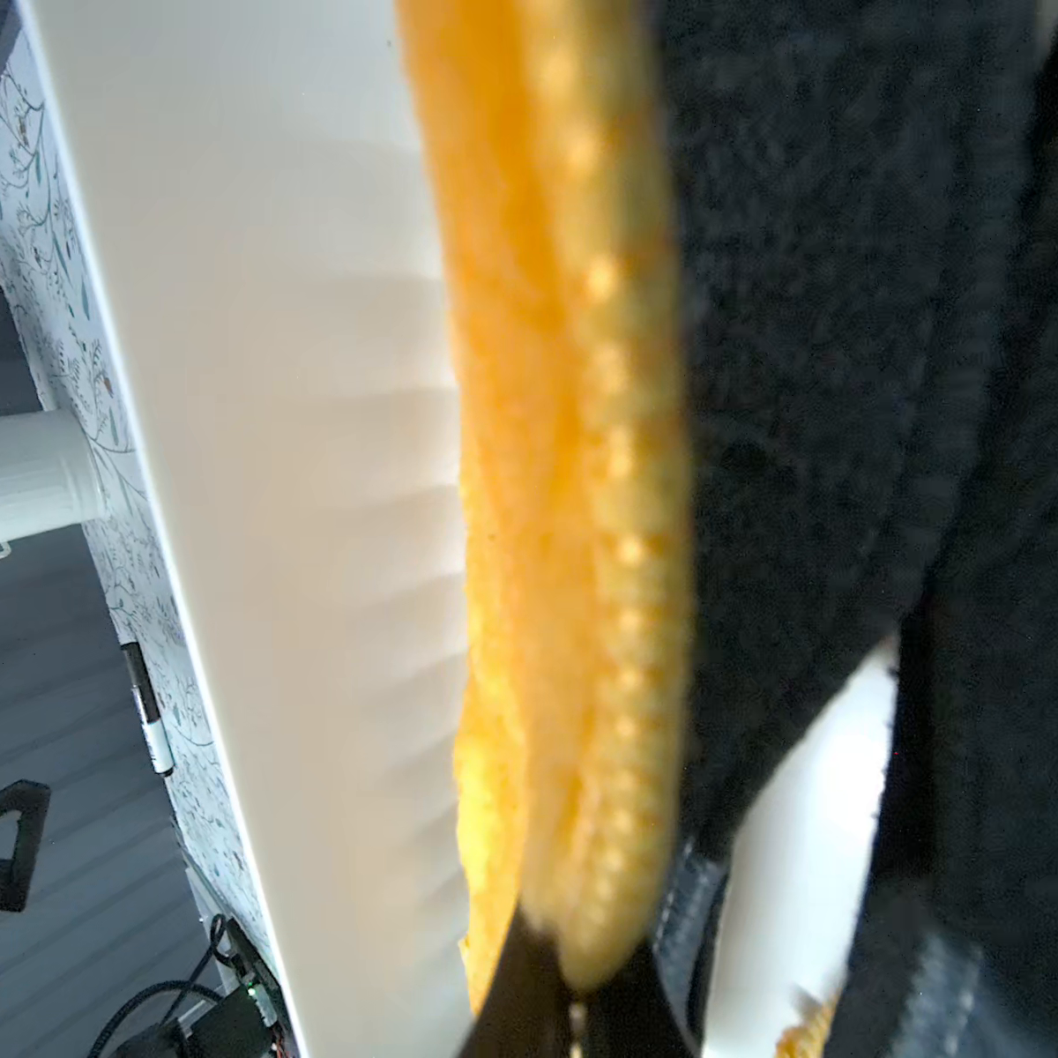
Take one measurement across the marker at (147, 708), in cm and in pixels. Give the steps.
Real size ≈ 14.2 cm
Opposite edges: (129, 642), (167, 777)
Apparent size = √((167 − 129)² + (777 − 642)²) = 140 px
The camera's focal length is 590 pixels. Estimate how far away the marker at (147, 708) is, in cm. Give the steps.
Distance from the camera = focal length × real size / apparent size = 590 × 14.2 / 140 = 59.8 cm
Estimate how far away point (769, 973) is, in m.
0.129
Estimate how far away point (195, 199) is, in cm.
9.8
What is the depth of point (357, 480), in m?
0.129
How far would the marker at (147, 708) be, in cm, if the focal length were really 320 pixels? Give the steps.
Distance from the camera = focal length × real size / apparent size = 320 × 14.2 / 140 = 32.5 cm
